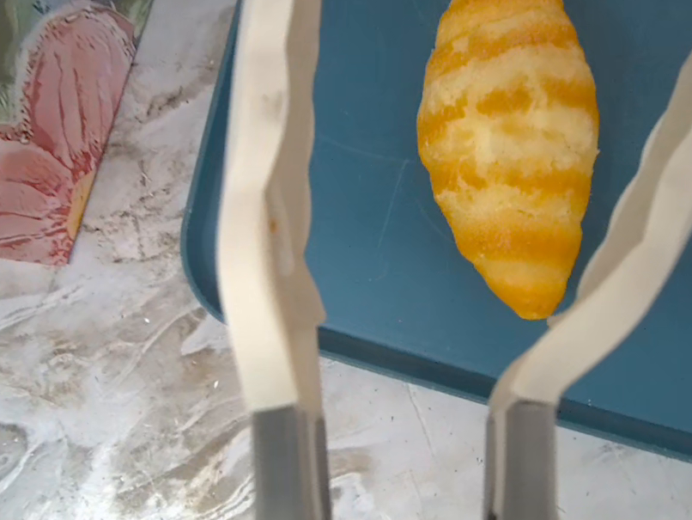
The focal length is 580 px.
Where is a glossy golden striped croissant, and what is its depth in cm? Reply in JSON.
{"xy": [507, 111], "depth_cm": 20.1}
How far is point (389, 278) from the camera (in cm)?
24.8
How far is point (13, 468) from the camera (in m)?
0.253
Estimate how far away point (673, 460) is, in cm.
24.8
